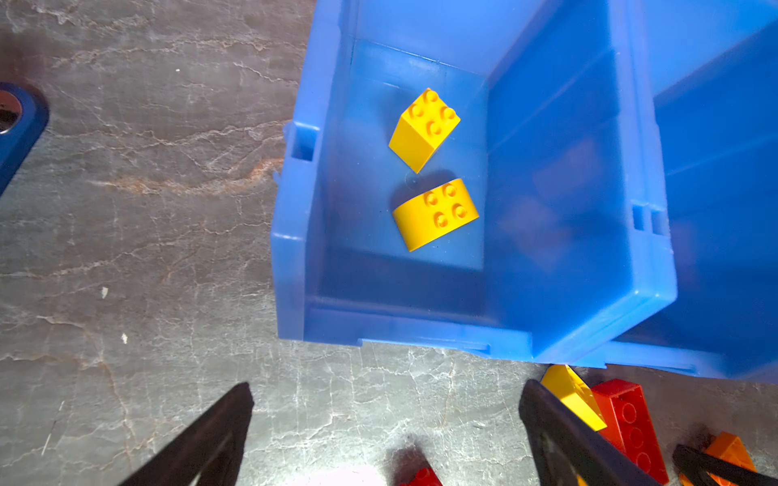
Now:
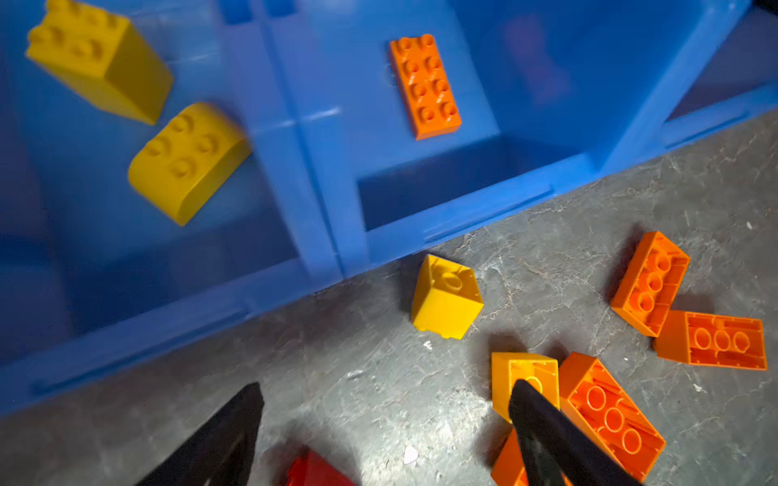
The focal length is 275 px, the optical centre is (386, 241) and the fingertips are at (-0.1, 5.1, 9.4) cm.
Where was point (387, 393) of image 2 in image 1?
[495, 453]
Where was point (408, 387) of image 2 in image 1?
[512, 457]
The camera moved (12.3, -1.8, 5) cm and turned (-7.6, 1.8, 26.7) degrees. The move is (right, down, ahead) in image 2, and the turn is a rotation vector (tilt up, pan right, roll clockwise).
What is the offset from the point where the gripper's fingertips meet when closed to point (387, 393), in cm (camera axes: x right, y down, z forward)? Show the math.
Match in image 1: (495, 453)
Lens distortion: small
With the camera's turn undone = (495, 453) rotated by (7.6, -1.8, -26.7) degrees = (546, 337)
Parallax in x = 546 - 387 = 159 px
Pixels from centre = 546 - 386 = 160 px
Depth = (focal length · move right - pixels from centre · move ahead) / parallax = (275 · 12.3 - 160 · 5) / 159 = (3382.5 - 800) / 159 = 2582.5 / 159 = 16.2 cm
Right of the camera ≈ 0.1 cm
Down from the camera ≈ 8.4 cm
Offset = (right, down, depth) - fingertips = (0.1, 8.4, 16.2) - (-0.1, 5.1, 9.4) = (0.2, 3.3, 6.8) cm
Would the fingertips close on that exact spot? no
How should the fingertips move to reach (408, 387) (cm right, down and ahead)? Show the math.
Match in image 1: (512, 457)
Lens distortion: small
With the camera's turn undone = (512, 457) rotated by (7.6, -1.8, -26.7) degrees = (561, 333)
Parallax in x = 561 - 408 = 153 px
Pixels from centre = 561 - 386 = 175 px
Depth = (focal length · move right - pixels from centre · move ahead) / parallax = (275 · 12.3 - 175 · 5) / 153 = (3382.5 - 875) / 153 = 2507.5 / 153 = 16.4 cm
Right of the camera ≈ 1.3 cm
Down from the camera ≈ 8.3 cm
Offset = (right, down, depth) - fingertips = (1.3, 8.3, 16.4) - (-0.1, 5.1, 9.4) = (1.4, 3.2, 7.0) cm
Would the fingertips close on that exact spot? no
